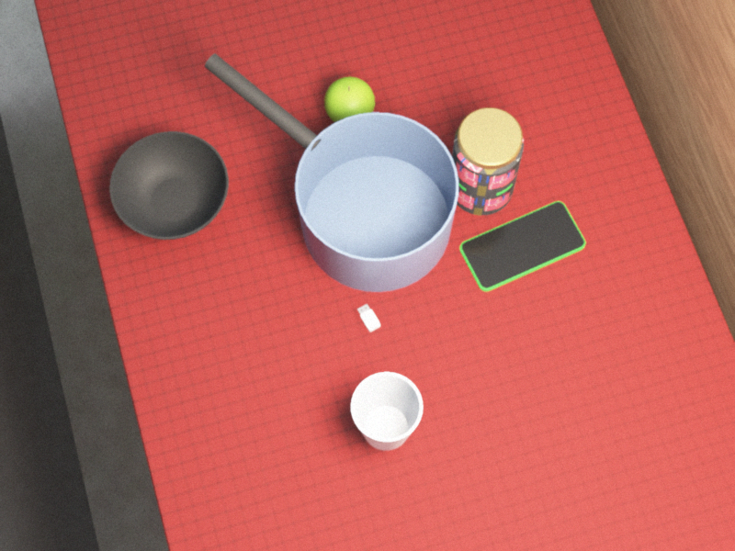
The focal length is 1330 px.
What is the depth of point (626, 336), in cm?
167.3
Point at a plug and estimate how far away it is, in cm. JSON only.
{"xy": [368, 318], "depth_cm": 167.4}
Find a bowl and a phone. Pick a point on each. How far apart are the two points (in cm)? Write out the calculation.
Bowl: pixel (169, 185), depth ~ 174.6 cm
Phone: pixel (522, 246), depth ~ 170.9 cm
Gap in the image plane ~ 46.7 cm
Depth gap = 174.6 - 170.9 = 3.7 cm
Total distance = sqrt(gap in the image plane**2 + depth gap**2) = sqrt(46.7**2 + 3.7**2) = 46.8 cm
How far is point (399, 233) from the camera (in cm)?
172.0
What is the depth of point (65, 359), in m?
2.586
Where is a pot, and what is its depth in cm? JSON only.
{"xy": [366, 192], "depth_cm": 174.2}
